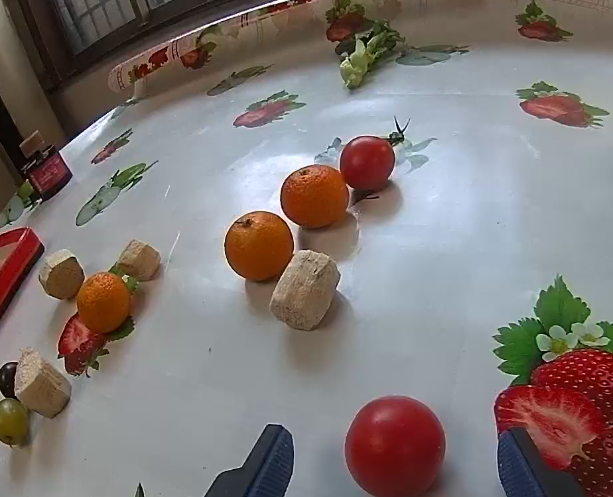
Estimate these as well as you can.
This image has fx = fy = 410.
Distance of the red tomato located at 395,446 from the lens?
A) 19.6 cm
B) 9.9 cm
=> B)
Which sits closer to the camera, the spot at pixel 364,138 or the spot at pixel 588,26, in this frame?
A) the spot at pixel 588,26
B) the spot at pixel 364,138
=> B)
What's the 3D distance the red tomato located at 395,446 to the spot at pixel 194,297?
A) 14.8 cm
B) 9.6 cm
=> A)
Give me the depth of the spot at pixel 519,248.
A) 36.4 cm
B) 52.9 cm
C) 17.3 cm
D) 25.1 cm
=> C)
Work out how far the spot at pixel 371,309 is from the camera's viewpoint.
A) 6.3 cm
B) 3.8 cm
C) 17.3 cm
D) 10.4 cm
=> C)
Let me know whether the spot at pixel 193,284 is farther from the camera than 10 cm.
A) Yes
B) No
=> A)
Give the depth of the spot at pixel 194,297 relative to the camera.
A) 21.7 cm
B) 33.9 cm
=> A)
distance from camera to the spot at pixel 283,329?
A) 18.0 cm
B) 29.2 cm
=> A)
